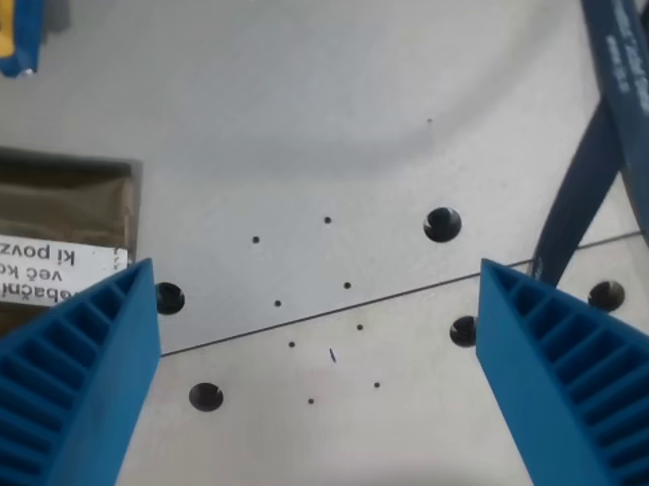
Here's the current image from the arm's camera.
### Please tell me the depth of the surface at (318,35) as seen from the camera. Report lengths in cm. Answer in JSON.
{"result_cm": 35.2}

### Identify whichever of the surface at (16,352) and the surface at (145,91) lies farther from the camera. Answer in JSON.
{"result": "surface at (145,91)"}

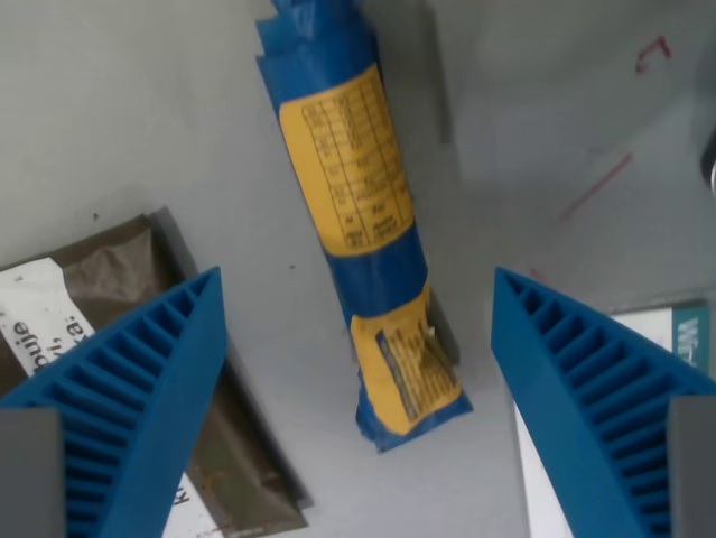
### Please tell me the depth of the surface at (482,506) as seen from the camera. Report lengths in cm. Answer in JSON.
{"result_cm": 28.4}

### Identify whichever of the surface at (75,476) and the surface at (91,280) lies farther from the camera. Answer in JSON.
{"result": "surface at (91,280)"}

